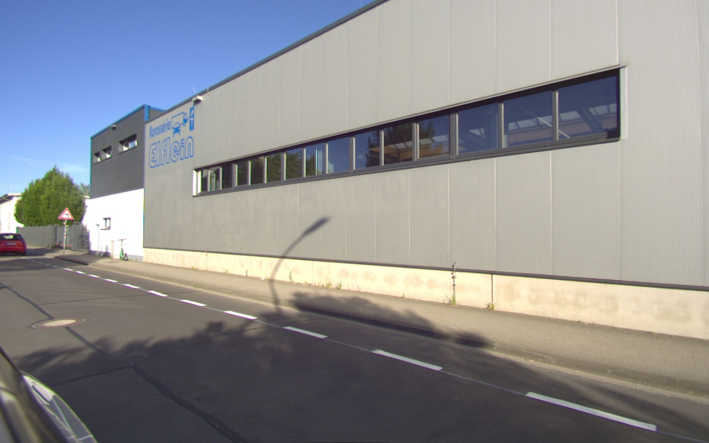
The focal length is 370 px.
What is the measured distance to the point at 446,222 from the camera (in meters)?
7.98

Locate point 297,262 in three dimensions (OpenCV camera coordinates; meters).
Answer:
(-1.57, 1.25, 11.19)

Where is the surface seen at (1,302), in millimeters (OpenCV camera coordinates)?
(-7957, 1836, 8436)

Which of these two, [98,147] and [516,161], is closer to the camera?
[516,161]

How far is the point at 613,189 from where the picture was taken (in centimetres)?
602

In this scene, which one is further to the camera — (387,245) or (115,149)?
(115,149)

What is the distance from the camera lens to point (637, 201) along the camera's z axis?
19.1 ft

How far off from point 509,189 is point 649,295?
2711mm

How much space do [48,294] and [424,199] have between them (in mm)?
9783

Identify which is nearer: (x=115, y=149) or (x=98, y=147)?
(x=115, y=149)

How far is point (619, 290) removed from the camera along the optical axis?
5930 mm

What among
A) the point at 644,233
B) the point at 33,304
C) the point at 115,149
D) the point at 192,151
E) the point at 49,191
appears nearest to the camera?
the point at 644,233

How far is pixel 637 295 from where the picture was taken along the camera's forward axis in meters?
5.76

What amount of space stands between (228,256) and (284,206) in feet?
12.1

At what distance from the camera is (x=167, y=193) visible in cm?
1765

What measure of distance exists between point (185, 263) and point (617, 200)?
51.2 ft

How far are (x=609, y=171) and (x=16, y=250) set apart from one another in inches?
1251

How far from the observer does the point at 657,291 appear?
221 inches

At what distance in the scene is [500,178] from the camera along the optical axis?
7.21m

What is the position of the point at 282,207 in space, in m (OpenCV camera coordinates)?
(-2.12, -0.41, 11.70)

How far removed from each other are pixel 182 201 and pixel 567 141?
49.5ft

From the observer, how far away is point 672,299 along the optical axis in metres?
5.53

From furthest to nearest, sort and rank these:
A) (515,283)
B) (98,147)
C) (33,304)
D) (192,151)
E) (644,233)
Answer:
(98,147) → (192,151) → (33,304) → (515,283) → (644,233)
